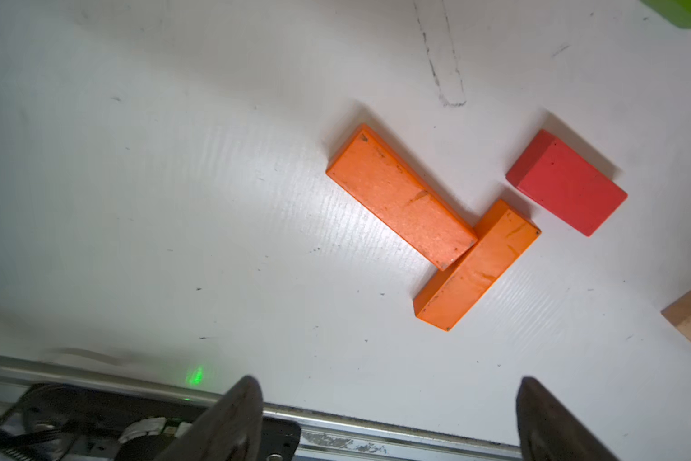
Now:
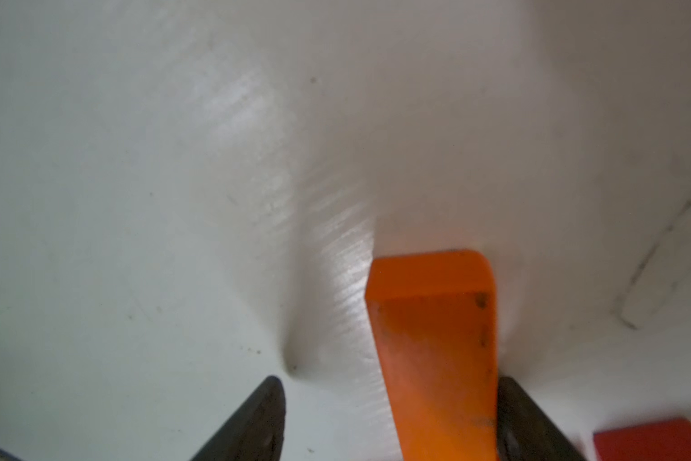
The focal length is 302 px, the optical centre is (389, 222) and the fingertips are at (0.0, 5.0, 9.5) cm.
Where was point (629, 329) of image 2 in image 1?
[460, 106]
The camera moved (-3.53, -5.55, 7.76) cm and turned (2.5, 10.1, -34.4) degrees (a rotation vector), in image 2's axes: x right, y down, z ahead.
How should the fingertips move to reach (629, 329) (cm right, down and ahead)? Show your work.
Match in image 1: (460, 106)
Lens distortion: small
Corrected for the turn = (460, 106) rotated by (-2.5, -10.1, 34.4) degrees = (454, 166)
Disparity in x = 454 − 629 = -175 px
Pixels from centre = 454 − 389 = 65 px
Depth = (focal length × move right − pixels from centre × move ahead) ÷ disparity = (302 × (-3.53) − 65 × 7.76) ÷ (-175) = (-1066.06 − 504.4) ÷ (-175) = -1570.46 ÷ (-175) = 9.0 cm
Right of the camera ≈ 7.1 cm
Down from the camera ≈ 3.0 cm
Offset = (right, down, depth) − fingertips = (7.1, 3.0, 9.0) − (0.0, 5.0, 9.5) = (7.1, -2.0, -0.5) cm
Is that point where the fingertips would close? no
